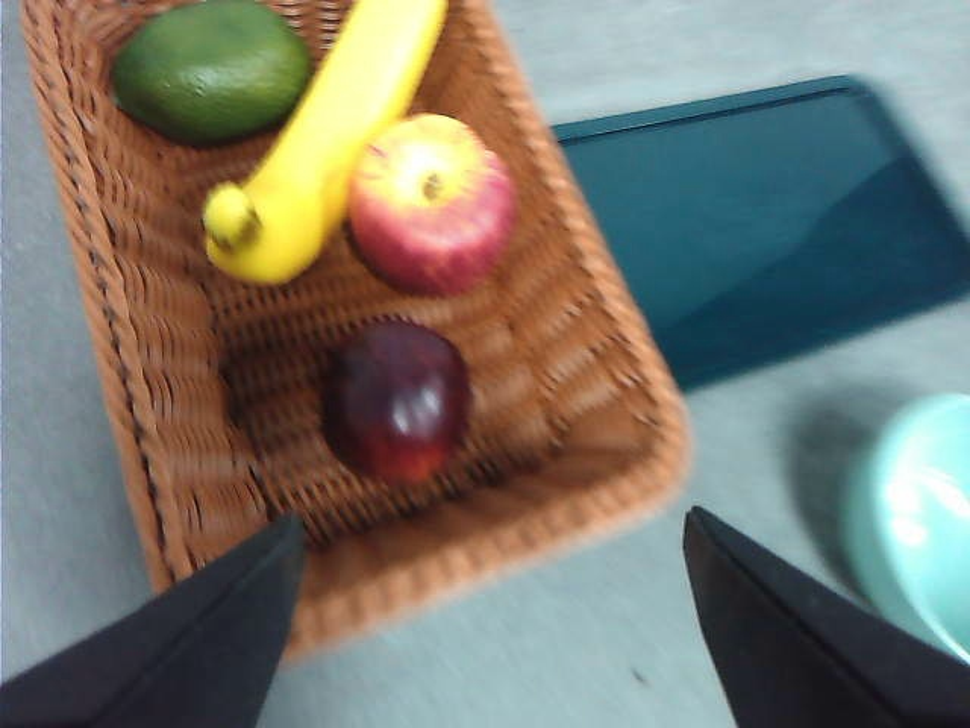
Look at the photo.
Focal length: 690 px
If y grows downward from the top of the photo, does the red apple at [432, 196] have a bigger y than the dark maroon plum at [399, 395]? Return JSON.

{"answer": "no"}

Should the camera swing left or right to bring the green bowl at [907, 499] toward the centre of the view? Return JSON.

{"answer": "right"}

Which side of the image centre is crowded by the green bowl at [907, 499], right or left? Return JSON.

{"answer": "right"}

